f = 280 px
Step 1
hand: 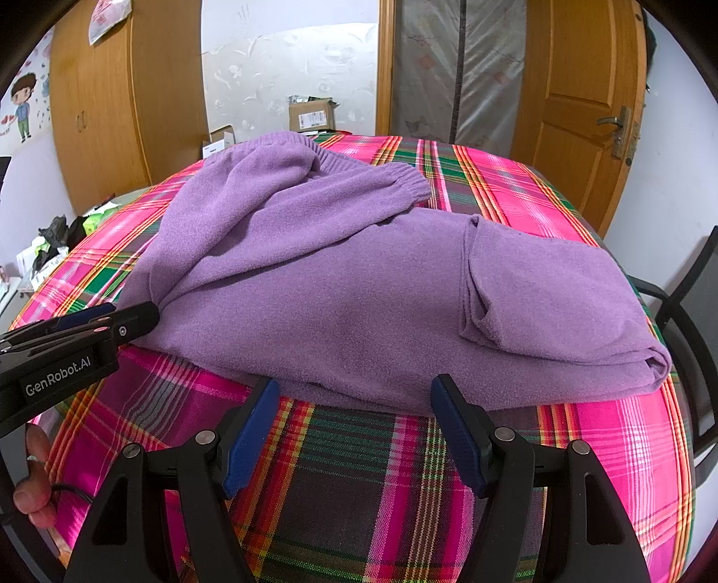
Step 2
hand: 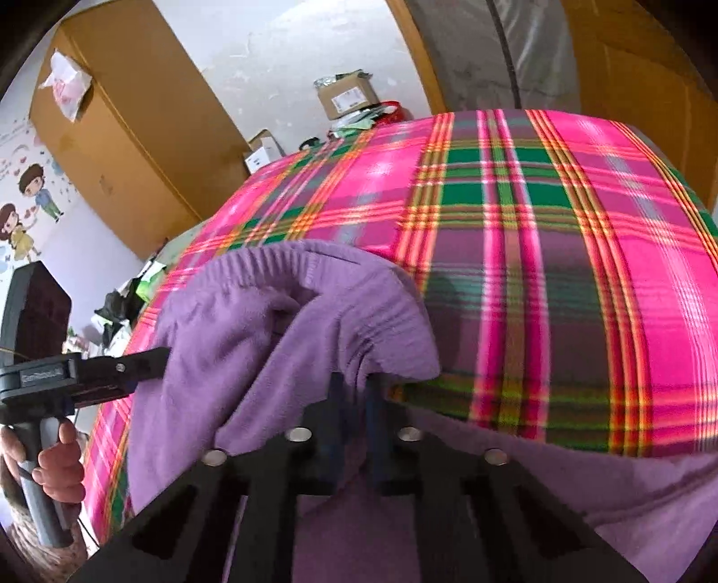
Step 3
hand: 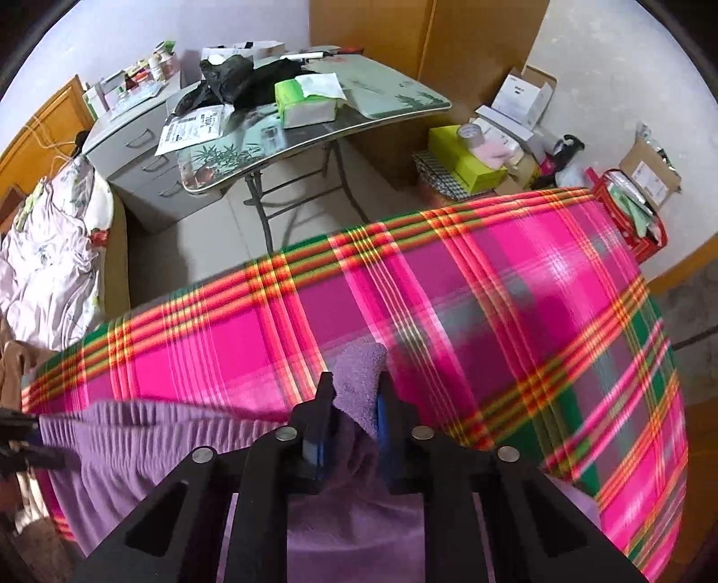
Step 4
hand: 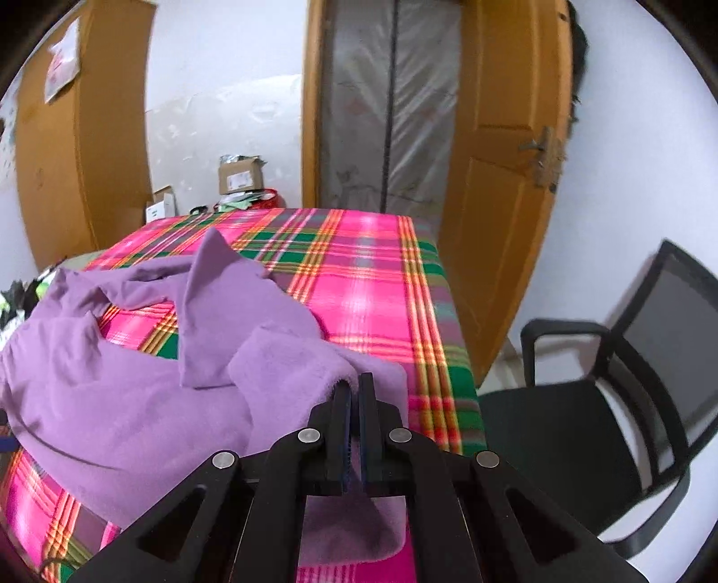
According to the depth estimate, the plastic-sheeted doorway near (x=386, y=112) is 128 centimeters from the camera.
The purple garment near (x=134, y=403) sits 17 centimeters from the camera.
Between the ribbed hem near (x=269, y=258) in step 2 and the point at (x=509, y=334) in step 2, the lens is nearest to the point at (x=509, y=334) in step 2.
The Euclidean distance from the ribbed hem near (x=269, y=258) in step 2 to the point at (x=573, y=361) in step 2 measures 19 centimeters.
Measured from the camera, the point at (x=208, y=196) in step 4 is 127 centimeters away.
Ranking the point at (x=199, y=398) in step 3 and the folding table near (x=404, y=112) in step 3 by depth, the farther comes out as the folding table near (x=404, y=112) in step 3.
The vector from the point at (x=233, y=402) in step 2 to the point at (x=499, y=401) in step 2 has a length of 13 centimeters.
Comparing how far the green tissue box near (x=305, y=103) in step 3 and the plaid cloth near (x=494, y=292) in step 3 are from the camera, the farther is the green tissue box.
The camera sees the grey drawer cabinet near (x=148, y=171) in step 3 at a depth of 70 centimeters.
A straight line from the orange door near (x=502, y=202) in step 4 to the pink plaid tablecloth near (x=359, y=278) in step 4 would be 78 centimeters long.
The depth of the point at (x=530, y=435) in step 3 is 15 centimeters.
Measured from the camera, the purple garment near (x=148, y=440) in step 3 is 12 centimeters away.
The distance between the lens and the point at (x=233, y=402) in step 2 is 13 centimeters.
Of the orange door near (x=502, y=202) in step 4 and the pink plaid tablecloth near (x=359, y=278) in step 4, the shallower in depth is the pink plaid tablecloth.
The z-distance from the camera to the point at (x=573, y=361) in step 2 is 11 centimeters.
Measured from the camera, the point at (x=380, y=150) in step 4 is 143 centimeters away.
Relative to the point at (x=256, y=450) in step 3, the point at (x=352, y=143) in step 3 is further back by 111 centimeters.
